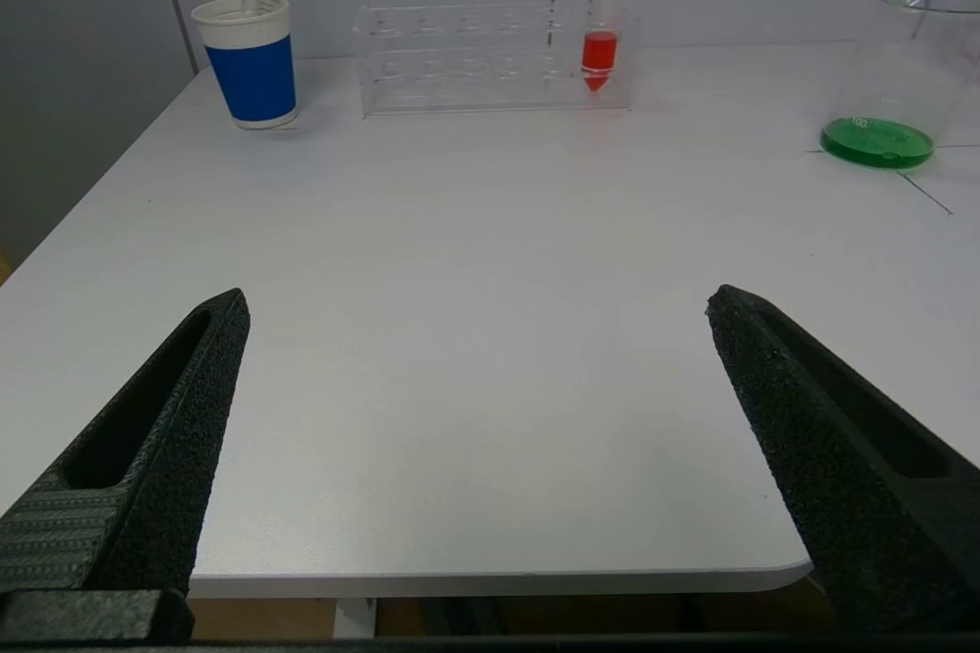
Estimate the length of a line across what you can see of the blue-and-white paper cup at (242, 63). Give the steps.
Physical size ≈ 6.5 cm
Edge pixels: (212, 66), (291, 60)
Apparent size = sqrt((291 - 212)^2 + (66 - 60)^2) = 79 px
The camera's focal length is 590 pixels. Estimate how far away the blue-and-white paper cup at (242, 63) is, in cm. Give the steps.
Depth = focal length * physical size / apparent size = 590 * 6.5 / 79 = 48.5 cm
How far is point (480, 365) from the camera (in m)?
0.29
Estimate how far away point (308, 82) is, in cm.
58.8
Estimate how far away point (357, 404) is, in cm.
27.4
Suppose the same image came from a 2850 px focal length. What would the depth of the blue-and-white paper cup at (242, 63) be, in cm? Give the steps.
Depth = focal length * physical size / apparent size = 2850 * 6.5 / 79 = 234.5 cm
